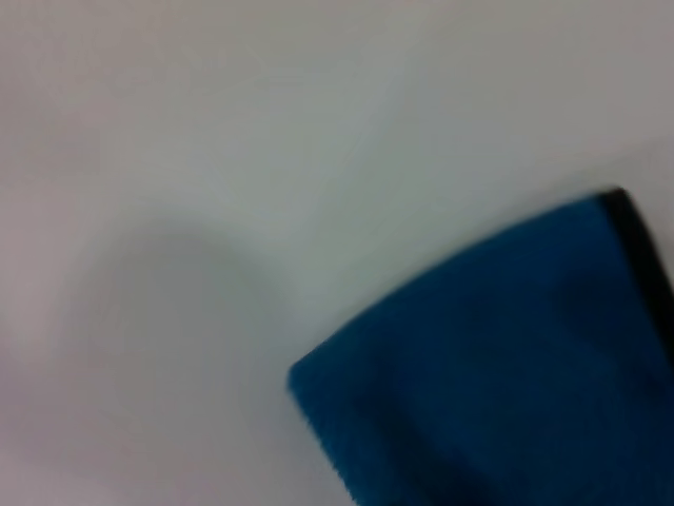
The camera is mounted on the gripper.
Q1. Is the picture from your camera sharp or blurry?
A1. Blurry

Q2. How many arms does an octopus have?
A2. An octopus has eight arms.

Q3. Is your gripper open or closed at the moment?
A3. I can't tell, because no gripper fingers are clearly visible in this view.

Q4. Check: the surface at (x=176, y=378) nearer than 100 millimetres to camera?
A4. No.

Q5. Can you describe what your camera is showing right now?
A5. A blurry view of a dark blue, fabric-like item with a black edge against a plain pale surface.

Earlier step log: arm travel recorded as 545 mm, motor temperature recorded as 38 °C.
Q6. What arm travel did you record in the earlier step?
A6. 545 mm

